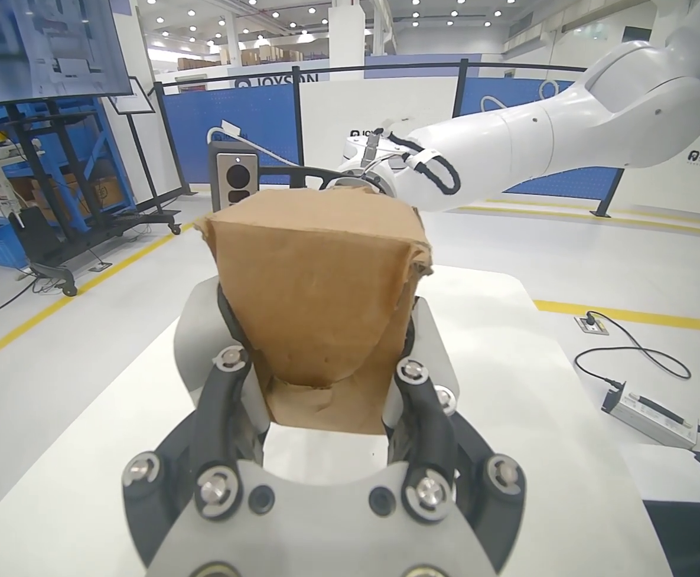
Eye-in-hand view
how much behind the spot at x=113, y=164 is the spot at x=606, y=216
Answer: About 0.35 metres further away.
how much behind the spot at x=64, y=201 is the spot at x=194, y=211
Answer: About 0.92 metres further away.
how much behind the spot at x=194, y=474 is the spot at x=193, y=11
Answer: About 4.05 metres further away.
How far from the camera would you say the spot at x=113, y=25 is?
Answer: 1.66 metres from the camera.
